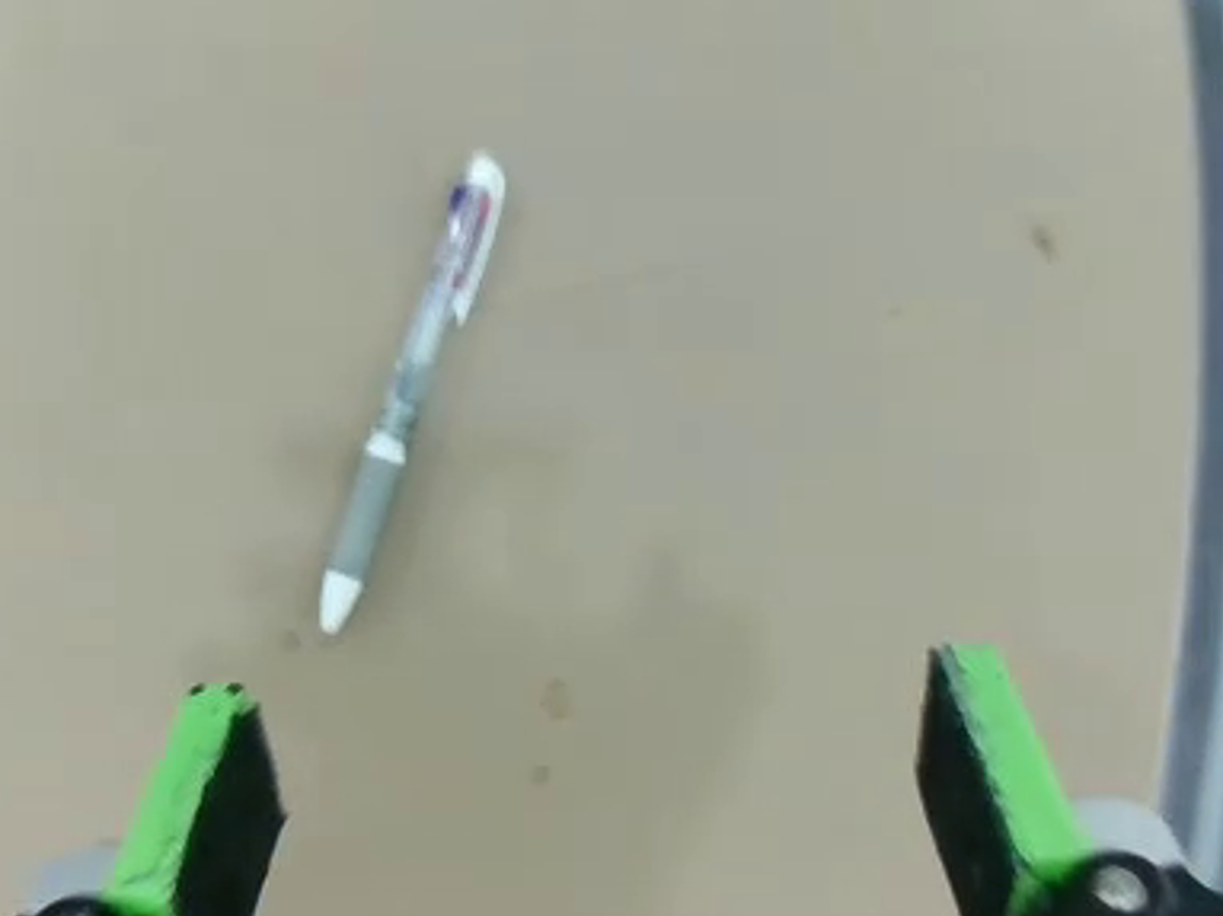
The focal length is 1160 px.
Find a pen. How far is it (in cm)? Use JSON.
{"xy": [480, 196], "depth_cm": 33.4}
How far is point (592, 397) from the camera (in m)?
0.336
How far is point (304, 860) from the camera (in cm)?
30.4
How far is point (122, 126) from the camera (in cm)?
31.7
